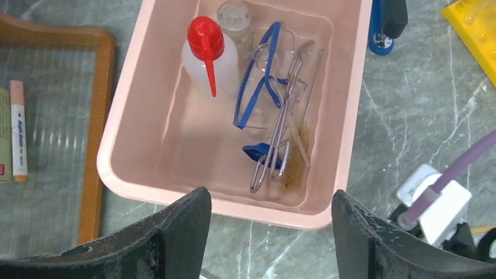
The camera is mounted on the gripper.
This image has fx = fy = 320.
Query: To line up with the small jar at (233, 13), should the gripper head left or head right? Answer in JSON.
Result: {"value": "left"}
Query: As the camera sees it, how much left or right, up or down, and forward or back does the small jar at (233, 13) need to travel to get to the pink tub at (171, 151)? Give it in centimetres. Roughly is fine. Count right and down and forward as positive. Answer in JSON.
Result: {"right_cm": -8, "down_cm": 16, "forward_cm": 4}
